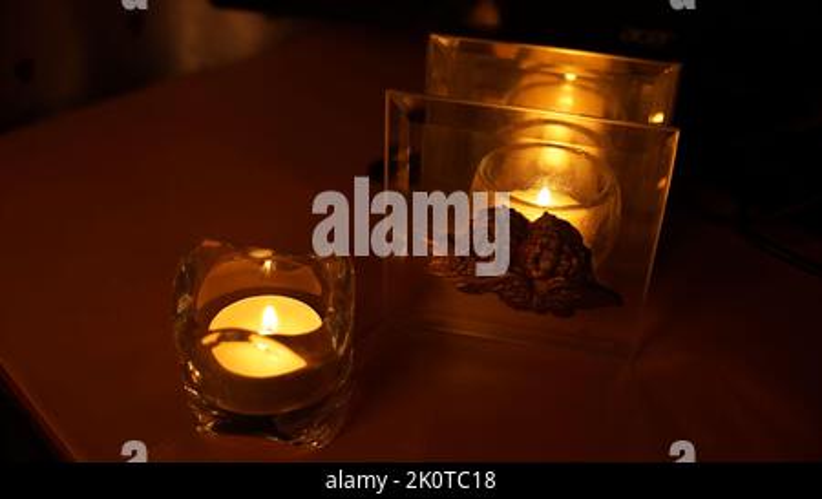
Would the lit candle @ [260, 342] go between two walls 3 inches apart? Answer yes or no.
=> Yes
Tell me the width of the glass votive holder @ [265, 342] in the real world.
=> Roughly 2.4 inches
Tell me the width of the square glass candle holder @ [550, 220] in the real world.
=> Roughly 4.1 inches
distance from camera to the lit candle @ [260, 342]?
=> Roughly 17.3 inches
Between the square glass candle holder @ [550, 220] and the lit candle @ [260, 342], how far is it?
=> Roughly 4.4 inches
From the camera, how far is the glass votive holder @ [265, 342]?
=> Roughly 17.3 inches
